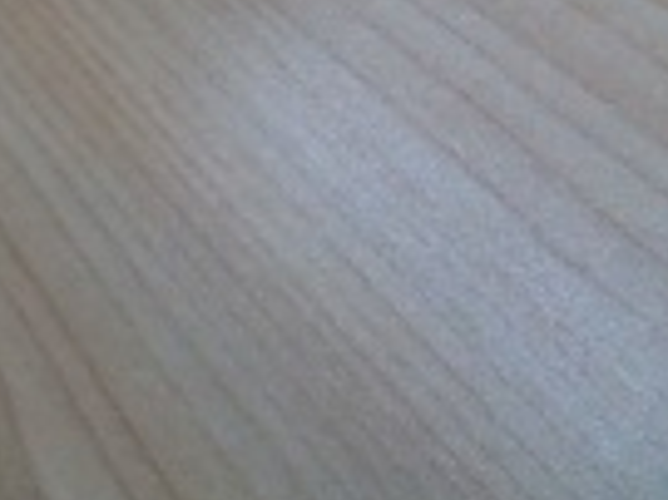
Find the distance between the point at x=259, y=91 and the camera. Roughly is fine.
Answer:
11cm.
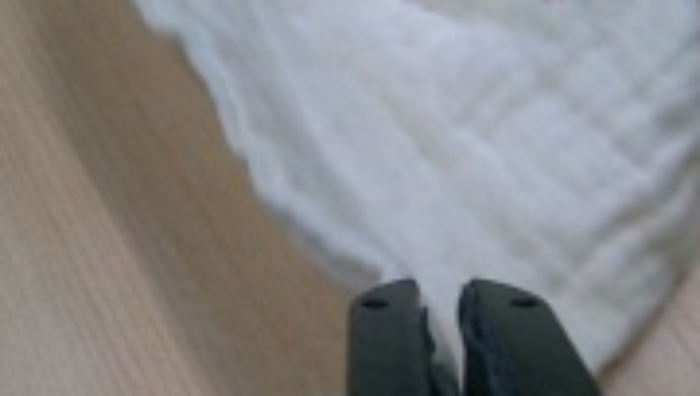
Find the distance between the point at x=243, y=75 and the camera. Roughly is fine.
Answer:
18cm.
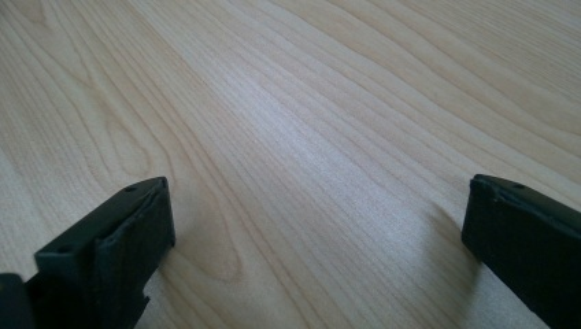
Find the distance between the point at x=125, y=276 and the camera. Roughly is fine.
Answer:
6cm.
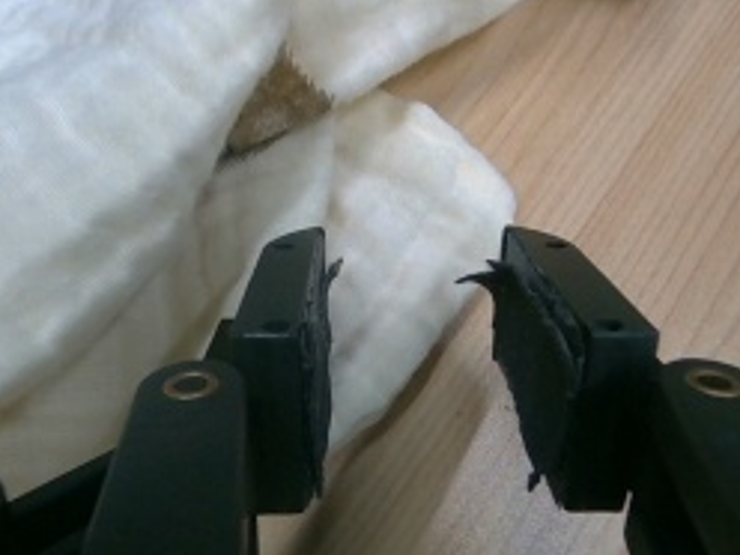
Find the distance between the point at x=589, y=4 and the camera. Roughly is fine.
Answer:
16cm.
